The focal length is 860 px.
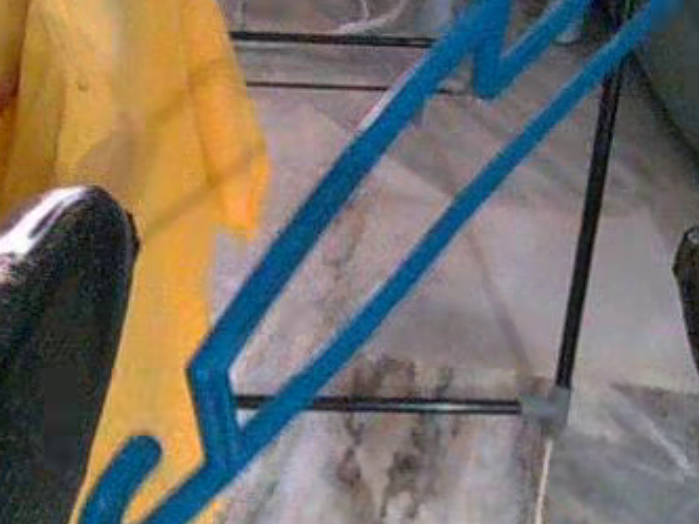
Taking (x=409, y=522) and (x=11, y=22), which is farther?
(x=409, y=522)

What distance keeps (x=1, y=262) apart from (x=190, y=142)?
31.3 centimetres

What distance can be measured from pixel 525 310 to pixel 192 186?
31.47 inches

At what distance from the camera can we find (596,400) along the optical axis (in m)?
1.04

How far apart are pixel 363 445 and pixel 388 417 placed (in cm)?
4.6

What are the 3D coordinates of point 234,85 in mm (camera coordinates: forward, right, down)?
(390, -54, -83)

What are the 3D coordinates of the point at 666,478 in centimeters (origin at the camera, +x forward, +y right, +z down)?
(97.8, 35.0, 23.8)

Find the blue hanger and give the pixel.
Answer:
(438, 137)

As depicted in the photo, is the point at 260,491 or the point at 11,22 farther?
the point at 260,491

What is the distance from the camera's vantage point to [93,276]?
0.09m

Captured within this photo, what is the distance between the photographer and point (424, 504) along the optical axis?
3.041 feet

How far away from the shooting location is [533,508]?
3.077 ft

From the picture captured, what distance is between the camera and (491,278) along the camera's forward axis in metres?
1.15

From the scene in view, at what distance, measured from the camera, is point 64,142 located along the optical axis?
10.46 inches

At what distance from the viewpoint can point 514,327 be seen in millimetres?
1097

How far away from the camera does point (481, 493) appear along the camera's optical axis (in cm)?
94.1

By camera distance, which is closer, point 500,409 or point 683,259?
point 683,259

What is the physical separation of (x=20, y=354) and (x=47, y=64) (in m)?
0.22
